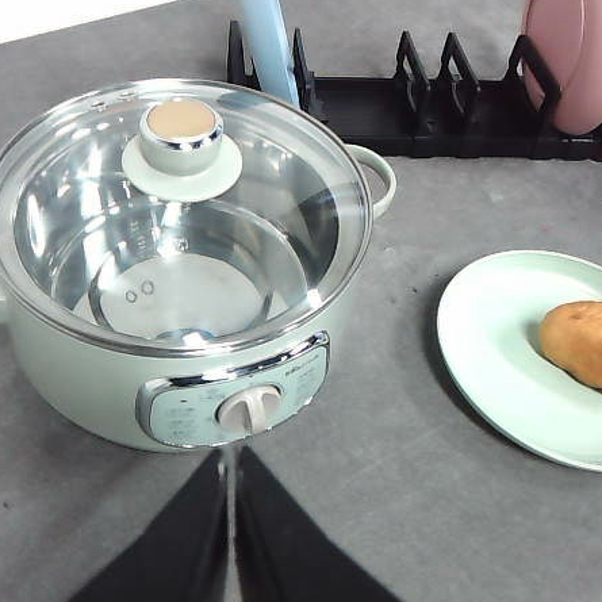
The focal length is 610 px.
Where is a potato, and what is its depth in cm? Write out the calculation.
Location: (598, 341)
Opposite edges: (597, 302), (597, 387)
Size in pixels = 387 - 302 = 85 px
Physical size: about 6.5 cm
Depth = focal length * physical size / size in pixels = 610 * 6.5 / 85 = 46.6 cm
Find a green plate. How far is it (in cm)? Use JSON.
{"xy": [497, 301], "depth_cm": 53.5}
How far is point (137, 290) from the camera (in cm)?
47.0
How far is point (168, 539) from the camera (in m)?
0.091
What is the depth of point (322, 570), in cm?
8.3
